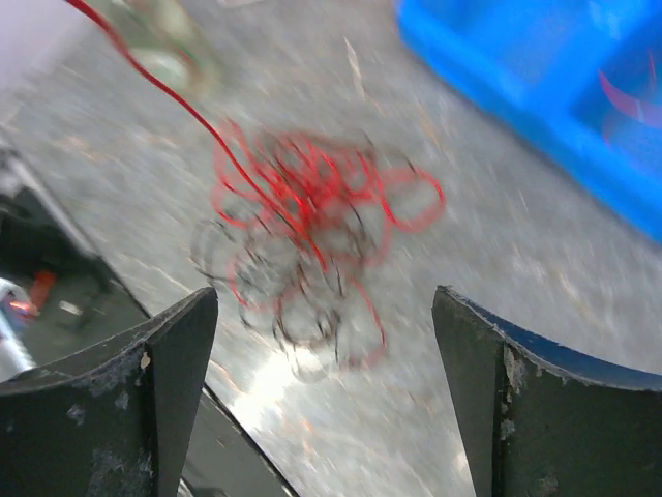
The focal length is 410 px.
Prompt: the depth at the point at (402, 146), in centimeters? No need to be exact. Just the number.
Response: 36

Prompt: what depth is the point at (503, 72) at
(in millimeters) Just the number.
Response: 294

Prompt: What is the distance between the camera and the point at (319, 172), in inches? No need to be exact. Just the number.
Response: 15

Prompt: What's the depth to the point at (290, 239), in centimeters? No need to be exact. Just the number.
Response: 37

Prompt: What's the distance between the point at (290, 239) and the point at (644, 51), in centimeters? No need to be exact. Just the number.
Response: 31

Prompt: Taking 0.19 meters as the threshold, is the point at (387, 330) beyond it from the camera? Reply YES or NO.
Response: YES

